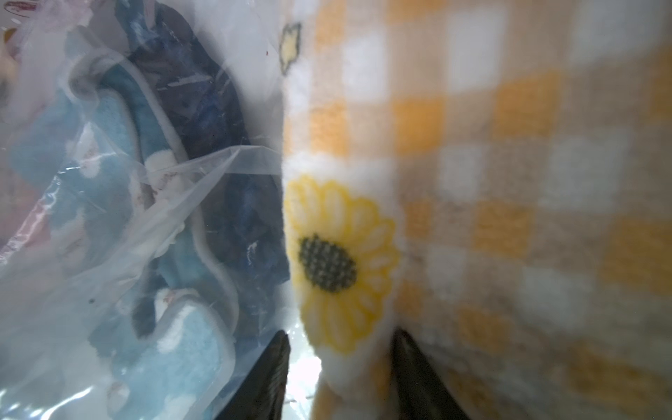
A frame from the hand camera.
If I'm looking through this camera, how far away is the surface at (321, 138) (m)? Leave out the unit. 0.076
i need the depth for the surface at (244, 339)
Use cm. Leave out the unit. 17.3
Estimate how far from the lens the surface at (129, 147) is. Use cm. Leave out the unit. 19.1
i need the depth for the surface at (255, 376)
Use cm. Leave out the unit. 6.9
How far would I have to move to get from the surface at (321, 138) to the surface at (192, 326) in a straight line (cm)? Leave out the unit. 15.2
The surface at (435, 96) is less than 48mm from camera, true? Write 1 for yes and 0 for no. 0
